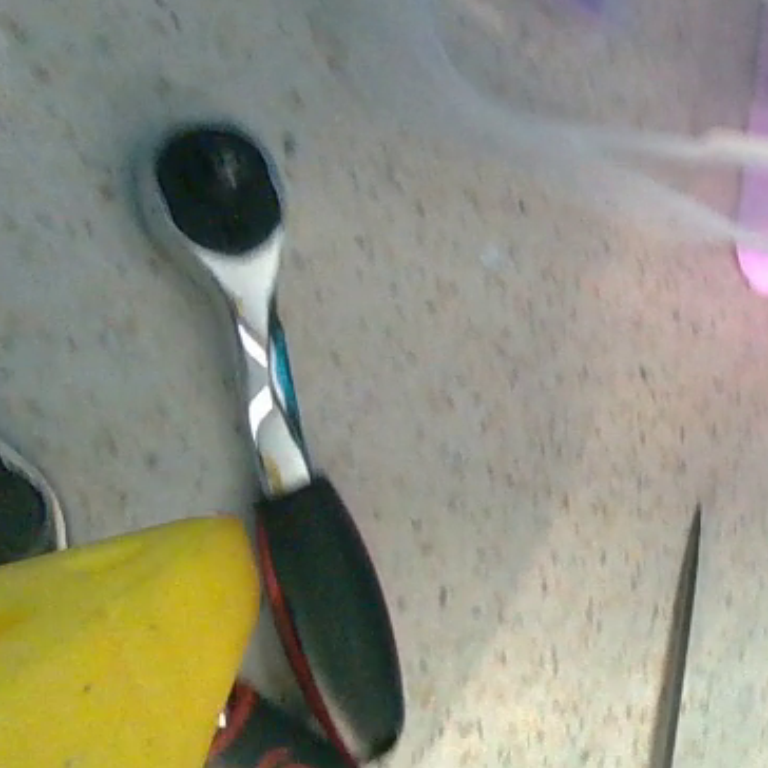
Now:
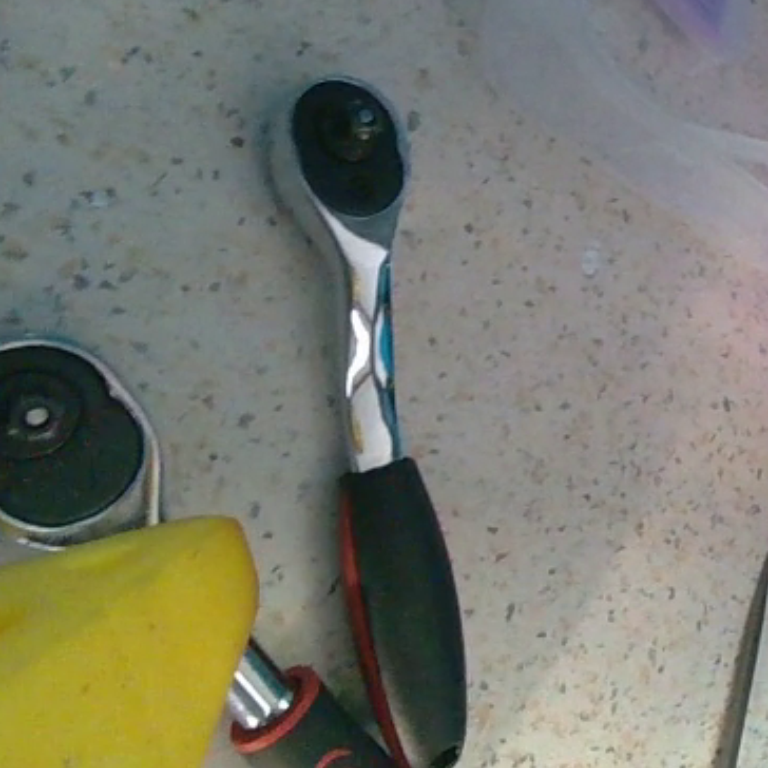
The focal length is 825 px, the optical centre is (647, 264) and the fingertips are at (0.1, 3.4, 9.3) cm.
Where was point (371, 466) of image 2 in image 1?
[284, 492]
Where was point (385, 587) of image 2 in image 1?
[310, 598]
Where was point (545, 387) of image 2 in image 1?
[456, 383]
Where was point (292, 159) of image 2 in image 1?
[162, 208]
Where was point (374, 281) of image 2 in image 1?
[262, 315]
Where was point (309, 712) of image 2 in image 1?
[247, 721]
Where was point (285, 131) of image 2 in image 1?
[153, 181]
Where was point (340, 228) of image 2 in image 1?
[220, 269]
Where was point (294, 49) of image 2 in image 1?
[154, 91]
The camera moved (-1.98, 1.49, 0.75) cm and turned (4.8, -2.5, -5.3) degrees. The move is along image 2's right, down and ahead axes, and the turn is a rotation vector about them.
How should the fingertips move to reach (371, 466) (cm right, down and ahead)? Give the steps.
Match in image 1: (284, 492)
Lens distortion: small
With the camera's turn undone = (284, 492) rotated by (-4.8, 2.5, 5.3) degrees = (295, 530)
Shift in x = 295 - 371 = -76 px
Pixels from centre = 295 - 647 = -352 px
Depth = (focal length * move right - pixels from centre * move ahead) / shift = (825 * (-1.98) - (-352) * 0.75) / (-76) = (-1633.5 - (-264)) / (-76) = -1369.5 / (-76) = 18.0 cm
Right of the camera = (x - centre x) * depth / focal length = (371 - 647) * 18.0 / 825 = -6.0 cm
Down from the camera = (y - centre y) * depth / focal length = (466 - 264) * 18.0 / 825 = 4.4 cm
Offset = (right, down, depth) - fingertips = (-6.0, 4.4, 18.0) - (0.1, 3.4, 9.3) = (-6.1, 1.0, 8.7) cm
Is that point where the fingertips would close? no
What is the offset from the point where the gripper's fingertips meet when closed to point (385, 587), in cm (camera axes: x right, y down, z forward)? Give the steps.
Match in image 1: (310, 598)
Lens distortion: small
With the camera's turn undone = (310, 598) rotated by (-4.8, 2.5, 5.3) degrees = (307, 642)
Shift in x = 307 - 385 = -78 px
Pixels from centre = 307 - 647 = -340 px
Depth = (focal length * move right - pixels from centre * move ahead) / shift = (825 * (-1.98) - (-340) * 0.75) / (-78) = (-1633.5 - (-255)) / (-78) = -1378.5 / (-78) = 17.7 cm
Right of the camera = (x - centre x) * depth / focal length = (385 - 647) * 17.7 / 825 = -5.6 cm
Down from the camera = (y - centre y) * depth / focal length = (587 - 264) * 17.7 / 825 = 6.9 cm
Offset = (right, down, depth) - fingertips = (-5.6, 6.9, 17.7) - (0.1, 3.4, 9.3) = (-5.7, 3.5, 8.4) cm
Is that point where the fingertips would close? no
